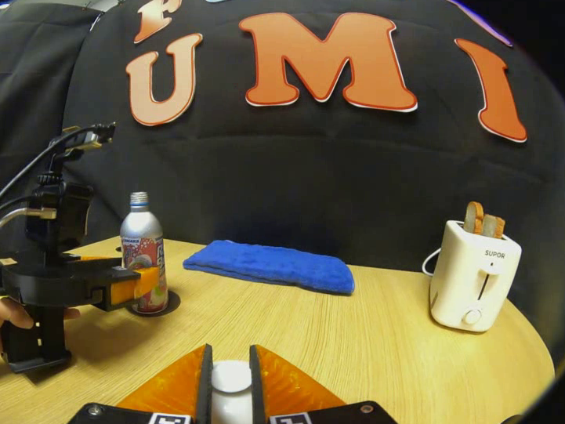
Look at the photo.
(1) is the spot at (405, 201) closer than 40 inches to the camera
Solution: yep
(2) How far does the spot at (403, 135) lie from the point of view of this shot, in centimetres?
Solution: 43.6 centimetres
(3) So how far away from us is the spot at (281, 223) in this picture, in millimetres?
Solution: 580 millimetres
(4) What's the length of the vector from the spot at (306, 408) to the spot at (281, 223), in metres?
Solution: 0.512 metres
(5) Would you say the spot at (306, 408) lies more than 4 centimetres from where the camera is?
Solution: yep
